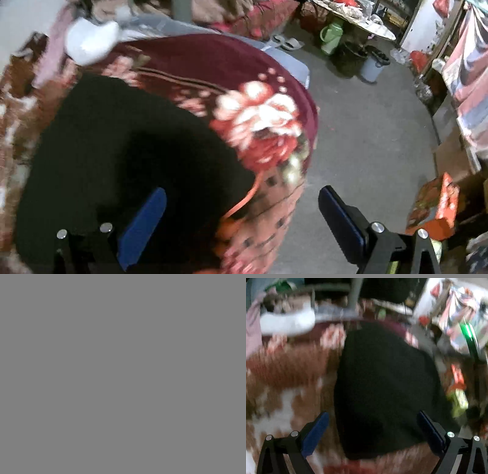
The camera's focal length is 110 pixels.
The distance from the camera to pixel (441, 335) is 205.4 centimetres.
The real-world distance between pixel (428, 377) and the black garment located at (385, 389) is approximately 13.4 centimetres.
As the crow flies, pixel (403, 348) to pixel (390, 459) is 26.9 centimetres.
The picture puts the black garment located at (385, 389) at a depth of 18.4 centimetres.
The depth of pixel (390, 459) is 17.6 centimetres.
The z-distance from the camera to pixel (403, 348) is 26.4 centimetres.
